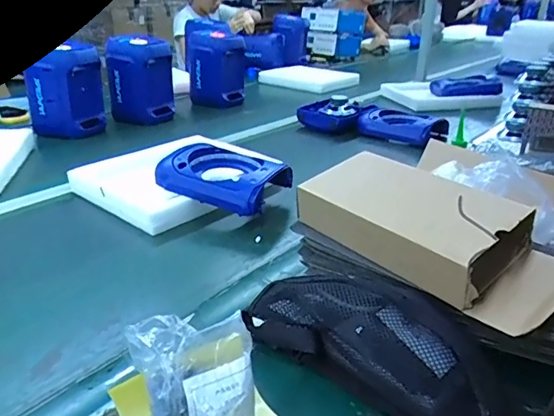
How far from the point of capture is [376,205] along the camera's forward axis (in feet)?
1.76

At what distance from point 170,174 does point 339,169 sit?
383 mm

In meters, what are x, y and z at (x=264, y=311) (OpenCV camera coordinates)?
(-0.014, 0.117, 0.542)

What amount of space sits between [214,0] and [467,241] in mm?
1686

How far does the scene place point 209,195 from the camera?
0.82 m

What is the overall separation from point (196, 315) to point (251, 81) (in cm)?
147.0

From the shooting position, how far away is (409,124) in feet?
4.03

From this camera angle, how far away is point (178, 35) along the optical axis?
1960mm

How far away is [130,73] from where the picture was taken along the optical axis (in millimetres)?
1285

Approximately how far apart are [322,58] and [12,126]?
130.0cm

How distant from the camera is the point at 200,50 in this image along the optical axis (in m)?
1.46

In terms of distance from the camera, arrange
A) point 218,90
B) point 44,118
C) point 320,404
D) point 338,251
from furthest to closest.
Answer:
1. point 218,90
2. point 44,118
3. point 338,251
4. point 320,404

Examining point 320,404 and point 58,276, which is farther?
point 58,276

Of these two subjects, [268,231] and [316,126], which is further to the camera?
[316,126]

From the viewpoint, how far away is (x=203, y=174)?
89.2 centimetres

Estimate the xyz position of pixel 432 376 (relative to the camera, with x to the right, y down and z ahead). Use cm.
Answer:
(14.0, 15.2, 43.2)

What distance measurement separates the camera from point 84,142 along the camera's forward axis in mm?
1263

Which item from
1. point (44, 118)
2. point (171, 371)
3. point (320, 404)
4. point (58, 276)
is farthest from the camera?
point (44, 118)

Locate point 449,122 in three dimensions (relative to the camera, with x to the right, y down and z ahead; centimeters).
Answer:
(45.2, -22.4, 125.2)

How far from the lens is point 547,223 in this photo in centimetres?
55.0

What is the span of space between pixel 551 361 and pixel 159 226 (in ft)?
1.94

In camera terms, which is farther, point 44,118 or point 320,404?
point 44,118

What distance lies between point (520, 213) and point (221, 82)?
45.25 inches
